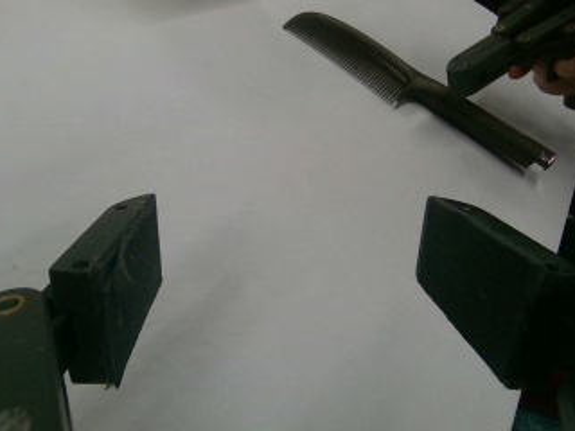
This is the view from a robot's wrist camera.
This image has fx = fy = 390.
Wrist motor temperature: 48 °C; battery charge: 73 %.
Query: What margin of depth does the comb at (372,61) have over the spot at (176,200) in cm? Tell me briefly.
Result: Approximately 13.7 centimeters.
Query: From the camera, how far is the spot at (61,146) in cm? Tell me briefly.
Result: About 16.6 centimeters.
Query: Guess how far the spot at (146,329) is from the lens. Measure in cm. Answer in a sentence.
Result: The depth is 13.9 centimeters.
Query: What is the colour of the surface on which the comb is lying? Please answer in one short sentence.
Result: The surface is a pale greyish white.
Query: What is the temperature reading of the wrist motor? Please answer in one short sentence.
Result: The wrist motor temperature is 48 °C.
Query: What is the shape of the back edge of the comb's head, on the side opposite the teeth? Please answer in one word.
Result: Curved
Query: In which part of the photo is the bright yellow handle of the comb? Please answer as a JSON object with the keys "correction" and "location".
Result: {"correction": "The handle of the comb is dark, not bright yellow.", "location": "upper right"}
